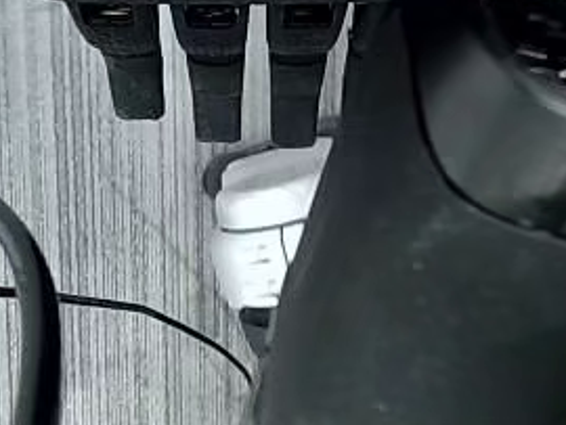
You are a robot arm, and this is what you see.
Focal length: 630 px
From where the picture was taken, the spot at (397, 227) is about 8 centimetres away.
From where the picture was taken, the spot at (395, 95) is about 7 centimetres away.
From where the picture was taken, the spot at (107, 354) is about 61 centimetres away.
